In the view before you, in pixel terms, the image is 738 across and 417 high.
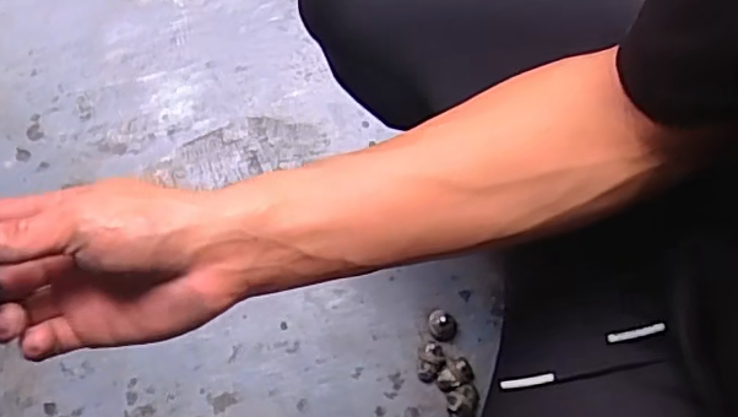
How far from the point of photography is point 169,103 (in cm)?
80.4

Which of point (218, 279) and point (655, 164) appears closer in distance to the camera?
point (218, 279)

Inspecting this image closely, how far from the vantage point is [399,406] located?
0.713 meters

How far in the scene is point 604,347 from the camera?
44.4cm

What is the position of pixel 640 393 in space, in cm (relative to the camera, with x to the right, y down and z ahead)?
(16.6, 11.3, 43.8)

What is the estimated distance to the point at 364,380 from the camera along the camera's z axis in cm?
71.8

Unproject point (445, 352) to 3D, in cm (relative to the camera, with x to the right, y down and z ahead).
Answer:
(7.7, 14.6, 71.5)

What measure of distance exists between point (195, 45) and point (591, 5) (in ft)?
1.707

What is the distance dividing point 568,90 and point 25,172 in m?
0.658

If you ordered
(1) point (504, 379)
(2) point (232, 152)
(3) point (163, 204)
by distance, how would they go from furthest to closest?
1. (2) point (232, 152)
2. (1) point (504, 379)
3. (3) point (163, 204)

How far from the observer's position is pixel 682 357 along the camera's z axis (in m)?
0.435

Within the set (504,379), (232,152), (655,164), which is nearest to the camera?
(655,164)

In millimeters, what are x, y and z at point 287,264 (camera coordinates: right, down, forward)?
(-38, 26, 324)

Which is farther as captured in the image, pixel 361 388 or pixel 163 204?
pixel 361 388

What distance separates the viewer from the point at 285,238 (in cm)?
31.8

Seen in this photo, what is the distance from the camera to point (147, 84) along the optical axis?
811 millimetres

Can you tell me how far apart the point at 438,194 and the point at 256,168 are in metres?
0.482

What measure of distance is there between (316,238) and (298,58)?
1.778ft

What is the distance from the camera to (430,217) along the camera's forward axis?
0.334 m

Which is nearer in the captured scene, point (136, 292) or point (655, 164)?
point (136, 292)

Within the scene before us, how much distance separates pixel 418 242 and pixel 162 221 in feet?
0.398

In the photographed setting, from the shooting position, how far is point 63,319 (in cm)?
33.1

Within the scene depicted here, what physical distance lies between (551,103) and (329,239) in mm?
128
